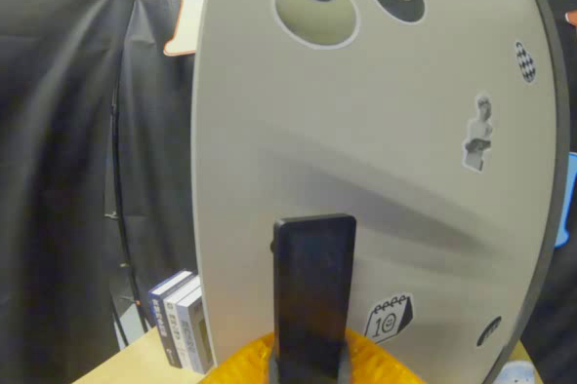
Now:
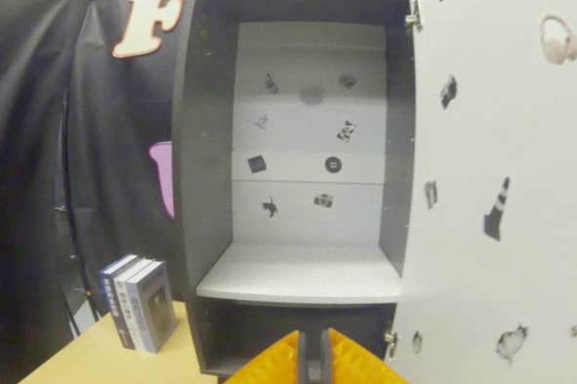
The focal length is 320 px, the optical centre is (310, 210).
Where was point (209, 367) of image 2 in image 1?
out of view
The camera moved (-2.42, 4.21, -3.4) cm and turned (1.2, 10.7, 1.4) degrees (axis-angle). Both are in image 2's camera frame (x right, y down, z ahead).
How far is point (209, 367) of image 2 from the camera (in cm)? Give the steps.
In image 1: out of view, so can't triangulate
Depth ≈ 50.8 cm
